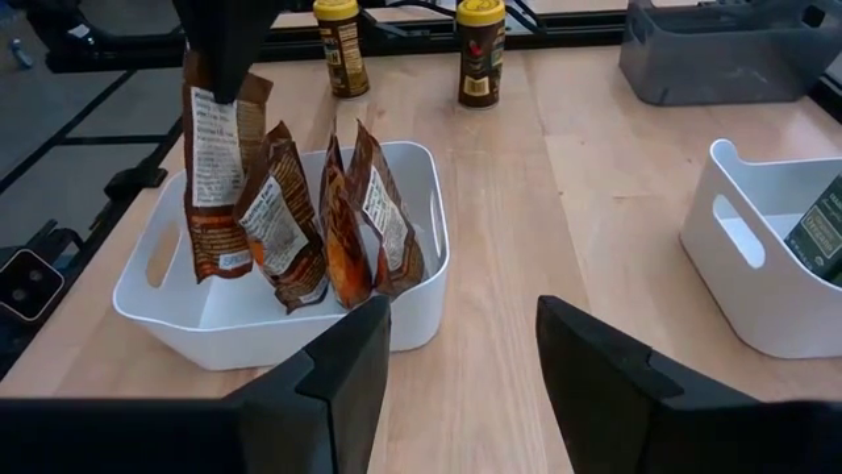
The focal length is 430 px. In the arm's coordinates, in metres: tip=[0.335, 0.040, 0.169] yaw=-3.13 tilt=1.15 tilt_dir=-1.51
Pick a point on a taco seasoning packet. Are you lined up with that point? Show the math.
Taco seasoning packet: at (215, 171)
Where the gripper would land, going straight down: below the image
Error right in the image ≈ -0.132 m
Error up in the image ≈ 0.128 m
Image right, in the arm's axes = (cos(yaw), sin(yaw)) = (cos(-3.13), sin(-3.13)) = (-1.000, -0.012)
Image up, in the arm's axes = (-sin(yaw), cos(yaw)) = (0.012, -1.000)
Move = error right × image right + error up × image up = -0.132 × (-1.000, -0.012) + 0.128 × (0.012, -1.000) = (0.134, -0.126) m
Target = tip + move = (0.335, 0.040) + (0.134, -0.126) = (0.469, -0.086) m
Distance to move = √(0.134² + (-0.126)²) = 0.184 m
Lined up (within 0.02 m)? 0.184 ≥ 0.02, so no
